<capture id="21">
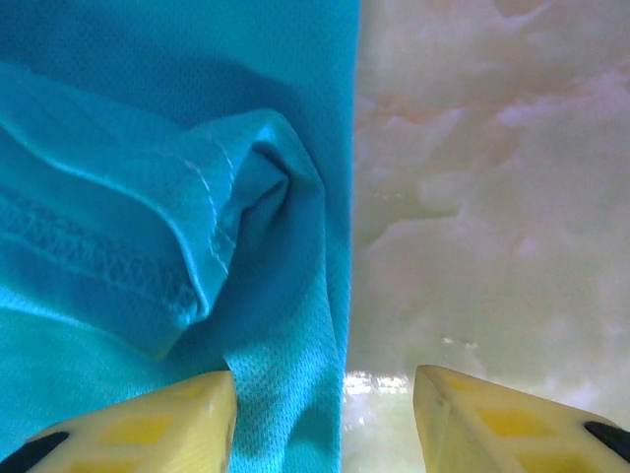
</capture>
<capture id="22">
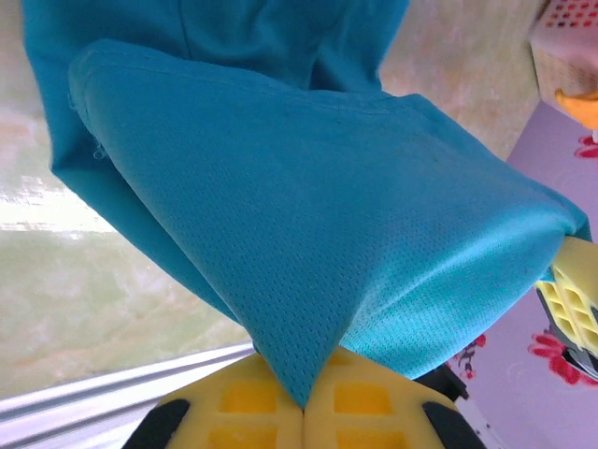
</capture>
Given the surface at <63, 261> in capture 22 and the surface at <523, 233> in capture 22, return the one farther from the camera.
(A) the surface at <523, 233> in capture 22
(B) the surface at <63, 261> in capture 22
(B) the surface at <63, 261> in capture 22
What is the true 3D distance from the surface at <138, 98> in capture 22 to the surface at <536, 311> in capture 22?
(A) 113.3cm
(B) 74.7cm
(B) 74.7cm
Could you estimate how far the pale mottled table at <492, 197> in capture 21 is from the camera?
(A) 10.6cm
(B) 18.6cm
(A) 10.6cm
